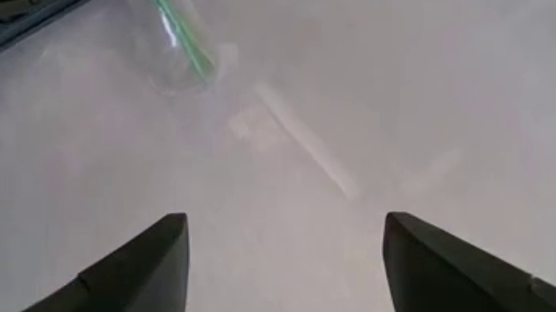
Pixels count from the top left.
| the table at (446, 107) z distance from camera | 38.9 cm |
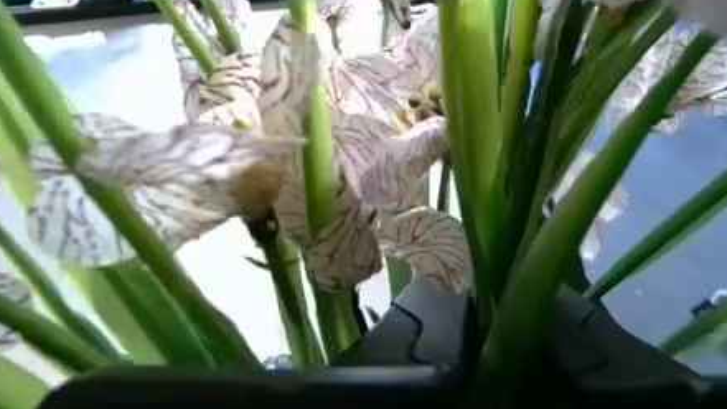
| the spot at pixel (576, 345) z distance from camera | 6.4 cm |
